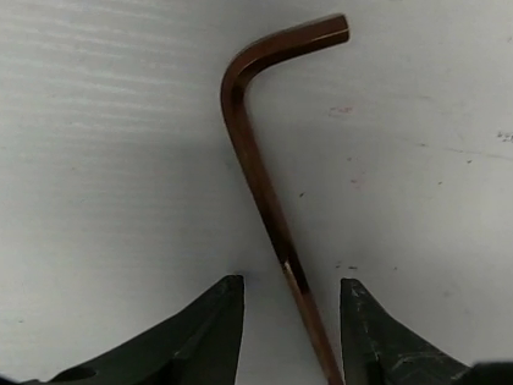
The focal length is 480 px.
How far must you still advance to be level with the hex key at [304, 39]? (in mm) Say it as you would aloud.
Twenty-three millimetres.
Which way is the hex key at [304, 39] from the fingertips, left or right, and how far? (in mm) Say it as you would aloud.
Right: five millimetres.
